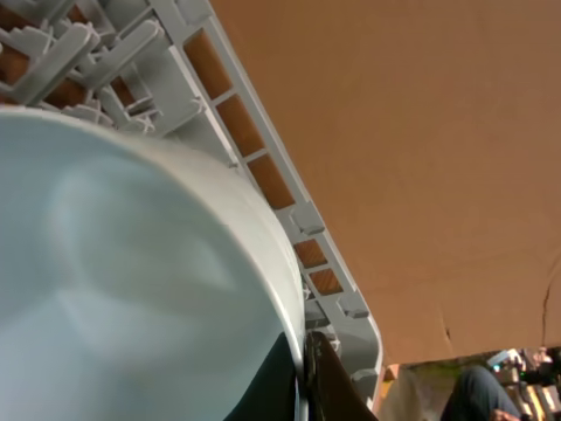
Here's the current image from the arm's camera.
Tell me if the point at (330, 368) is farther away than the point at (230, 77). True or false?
false
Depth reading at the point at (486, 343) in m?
0.48 metres
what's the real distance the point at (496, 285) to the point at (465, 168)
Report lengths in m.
0.16 metres
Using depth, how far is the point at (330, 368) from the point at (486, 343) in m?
0.50 metres
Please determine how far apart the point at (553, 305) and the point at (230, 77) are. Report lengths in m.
0.43 metres
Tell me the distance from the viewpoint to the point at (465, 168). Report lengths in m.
0.38 metres
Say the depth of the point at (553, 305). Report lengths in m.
0.42 metres
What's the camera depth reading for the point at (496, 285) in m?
0.43 metres
